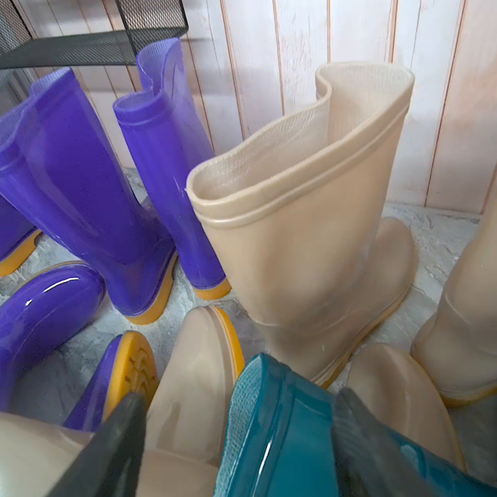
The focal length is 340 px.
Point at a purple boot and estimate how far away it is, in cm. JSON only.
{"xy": [43, 155], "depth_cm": 33.0}
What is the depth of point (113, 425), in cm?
7.9
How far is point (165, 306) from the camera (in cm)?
47.7
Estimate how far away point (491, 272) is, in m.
0.189
